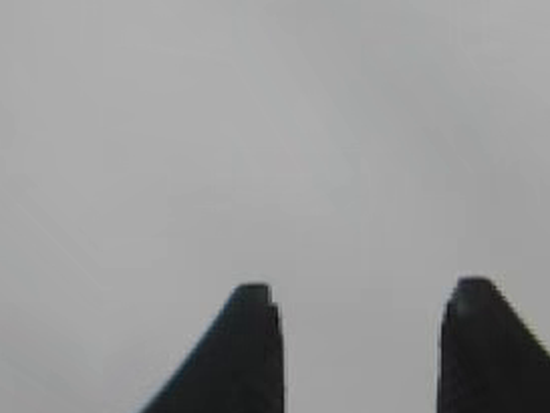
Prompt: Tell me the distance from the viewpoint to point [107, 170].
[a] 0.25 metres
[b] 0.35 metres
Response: b

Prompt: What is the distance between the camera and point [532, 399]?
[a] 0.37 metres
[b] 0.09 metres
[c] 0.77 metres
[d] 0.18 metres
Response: b

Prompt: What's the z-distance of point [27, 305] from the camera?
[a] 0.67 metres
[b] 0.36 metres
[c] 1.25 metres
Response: b

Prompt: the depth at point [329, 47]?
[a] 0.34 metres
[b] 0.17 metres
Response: a

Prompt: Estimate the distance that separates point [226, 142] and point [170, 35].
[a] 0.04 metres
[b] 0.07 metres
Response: a

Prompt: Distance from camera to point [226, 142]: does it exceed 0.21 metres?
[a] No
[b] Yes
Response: b

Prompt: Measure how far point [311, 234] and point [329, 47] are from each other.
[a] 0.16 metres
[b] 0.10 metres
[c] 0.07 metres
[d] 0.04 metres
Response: c

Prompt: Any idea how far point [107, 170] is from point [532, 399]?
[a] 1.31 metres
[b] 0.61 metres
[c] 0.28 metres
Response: c

